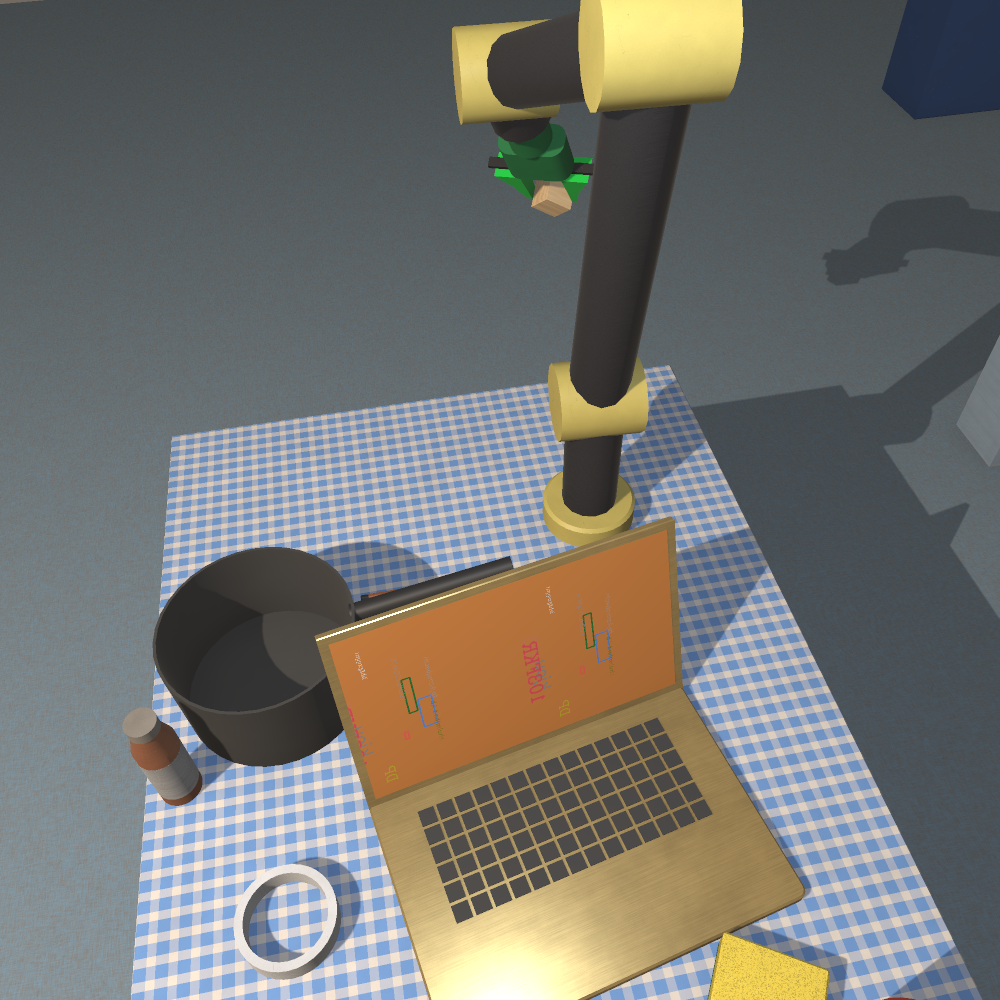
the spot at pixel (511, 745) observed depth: 35.9 inches
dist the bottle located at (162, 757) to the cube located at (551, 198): 29.8 inches
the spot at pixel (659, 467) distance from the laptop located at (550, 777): 18.3 inches
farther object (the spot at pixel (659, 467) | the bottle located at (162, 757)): the spot at pixel (659, 467)
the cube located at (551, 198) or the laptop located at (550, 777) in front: the laptop
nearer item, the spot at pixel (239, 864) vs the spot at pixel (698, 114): the spot at pixel (239, 864)
